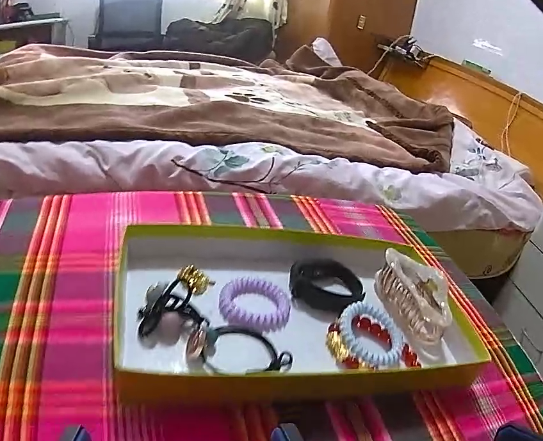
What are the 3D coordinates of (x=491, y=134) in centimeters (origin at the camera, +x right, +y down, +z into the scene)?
(99.0, -44.4, 154.9)

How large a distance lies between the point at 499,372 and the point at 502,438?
0.605 ft

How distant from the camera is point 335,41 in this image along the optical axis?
2112mm

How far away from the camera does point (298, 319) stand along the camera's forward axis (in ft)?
0.966

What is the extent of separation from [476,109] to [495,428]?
5.745 ft

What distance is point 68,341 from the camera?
0.222 metres

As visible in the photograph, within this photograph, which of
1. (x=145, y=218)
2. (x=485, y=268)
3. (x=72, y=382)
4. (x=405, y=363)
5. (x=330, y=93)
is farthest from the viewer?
(x=330, y=93)

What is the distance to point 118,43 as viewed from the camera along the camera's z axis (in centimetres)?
234.4

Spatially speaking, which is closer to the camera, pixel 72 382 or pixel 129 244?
pixel 72 382

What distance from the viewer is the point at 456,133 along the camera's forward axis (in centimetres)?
135.0

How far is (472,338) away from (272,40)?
2704 mm

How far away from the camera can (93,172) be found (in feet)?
2.029

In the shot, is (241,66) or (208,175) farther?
(241,66)

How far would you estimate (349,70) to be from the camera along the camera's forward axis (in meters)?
1.945

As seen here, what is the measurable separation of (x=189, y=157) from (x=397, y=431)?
0.570 metres

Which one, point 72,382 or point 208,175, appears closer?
point 72,382

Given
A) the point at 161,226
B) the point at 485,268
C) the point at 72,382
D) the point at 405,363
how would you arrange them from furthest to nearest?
the point at 485,268
the point at 161,226
the point at 405,363
the point at 72,382

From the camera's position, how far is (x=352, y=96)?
170.0 cm

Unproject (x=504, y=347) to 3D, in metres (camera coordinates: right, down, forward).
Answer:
(0.252, 0.109, 0.348)

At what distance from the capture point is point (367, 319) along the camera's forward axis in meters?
0.302

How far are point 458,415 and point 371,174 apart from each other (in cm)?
65.4

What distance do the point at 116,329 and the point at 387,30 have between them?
96.55 inches

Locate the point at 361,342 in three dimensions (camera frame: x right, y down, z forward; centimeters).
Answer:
(7.2, 8.9, 28.9)
